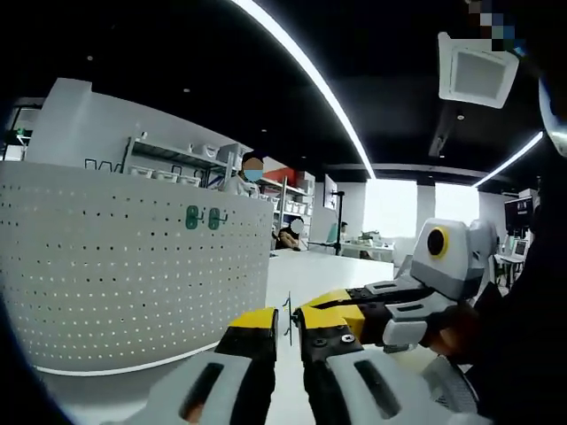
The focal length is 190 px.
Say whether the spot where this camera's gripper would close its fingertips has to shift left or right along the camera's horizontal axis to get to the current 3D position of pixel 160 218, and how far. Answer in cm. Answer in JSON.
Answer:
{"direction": "left", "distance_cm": 20.7}

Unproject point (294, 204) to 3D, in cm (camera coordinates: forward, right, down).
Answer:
(443.4, 21.1, -34.2)

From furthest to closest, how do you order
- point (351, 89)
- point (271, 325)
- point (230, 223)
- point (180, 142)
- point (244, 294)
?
1. point (180, 142)
2. point (351, 89)
3. point (244, 294)
4. point (230, 223)
5. point (271, 325)

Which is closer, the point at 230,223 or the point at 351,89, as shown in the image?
the point at 230,223

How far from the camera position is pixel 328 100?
1955 millimetres

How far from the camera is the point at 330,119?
293.3 centimetres

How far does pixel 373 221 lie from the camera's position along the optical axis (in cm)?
515.9

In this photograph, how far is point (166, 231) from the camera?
0.909 ft

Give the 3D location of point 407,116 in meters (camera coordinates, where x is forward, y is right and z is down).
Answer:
(2.354, 2.078, -1.764)

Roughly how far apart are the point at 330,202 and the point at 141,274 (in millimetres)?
2103

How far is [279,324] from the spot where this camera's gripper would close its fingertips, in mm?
486

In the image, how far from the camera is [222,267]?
386 millimetres

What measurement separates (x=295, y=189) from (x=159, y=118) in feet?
10.637

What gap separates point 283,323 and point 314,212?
17.176ft

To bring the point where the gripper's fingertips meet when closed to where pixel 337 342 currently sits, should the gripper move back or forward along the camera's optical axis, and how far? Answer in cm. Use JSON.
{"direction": "back", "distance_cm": 5.3}

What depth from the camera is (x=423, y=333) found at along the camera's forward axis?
8.7 cm

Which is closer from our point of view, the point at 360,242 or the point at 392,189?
the point at 360,242

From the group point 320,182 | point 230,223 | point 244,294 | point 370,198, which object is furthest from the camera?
point 320,182

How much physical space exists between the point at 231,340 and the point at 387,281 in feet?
0.516

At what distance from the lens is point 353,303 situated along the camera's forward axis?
133mm

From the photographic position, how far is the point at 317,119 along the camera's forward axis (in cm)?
297.5

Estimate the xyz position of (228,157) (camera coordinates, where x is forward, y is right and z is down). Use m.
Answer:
(2.739, -0.902, -0.977)

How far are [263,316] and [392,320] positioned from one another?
3.38 inches

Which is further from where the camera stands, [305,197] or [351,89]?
[305,197]

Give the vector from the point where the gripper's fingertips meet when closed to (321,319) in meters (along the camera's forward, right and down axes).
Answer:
(-0.028, 0.023, 0.007)

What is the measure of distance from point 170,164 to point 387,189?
5583 millimetres

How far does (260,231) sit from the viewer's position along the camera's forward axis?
478mm
